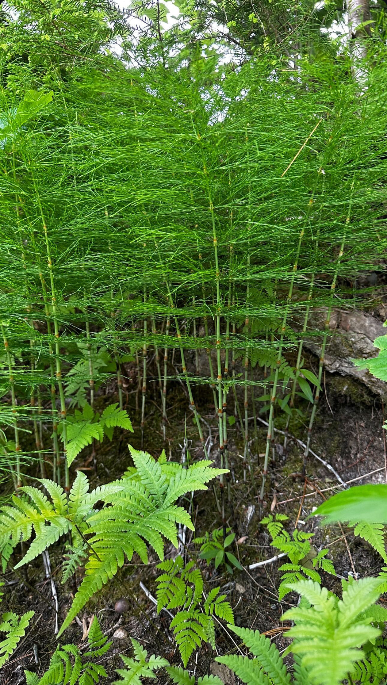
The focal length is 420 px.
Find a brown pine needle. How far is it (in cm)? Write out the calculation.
Location: (301, 148)
Endpoints: (281, 177), (322, 117)
Span in the image = sqrt((322 - 281)**2 + (177 - 117)**2) = 73 px
Physical span ~ 8.3 cm
Depth = focal length * physical span / span in the image = 420 * 8.3 / 73 = 47.8 cm
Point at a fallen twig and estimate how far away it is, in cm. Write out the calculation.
Location: (310, 451)
Endpoints: (251, 416), (347, 486)
Span in the image = sqrt((347 - 251)**2 + (486 - 416)**2) = 119 px
Physical span ~ 19.2 cm
Depth = focal length * physical span / span in the image = 420 * 19.2 / 119 = 67.8 cm
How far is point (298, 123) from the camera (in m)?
0.506
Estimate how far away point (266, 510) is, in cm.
62.9
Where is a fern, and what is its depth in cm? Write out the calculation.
Location: (135, 521)
Endpoints: (59, 634), (205, 462)
Span in the image = sqrt((205 - 59)**2 + (634 - 462)**2) = 226 px
Physical span ~ 24.3 cm
Depth = focal length * physical span / span in the image = 420 * 24.3 / 226 = 45.2 cm
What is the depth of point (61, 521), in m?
0.455
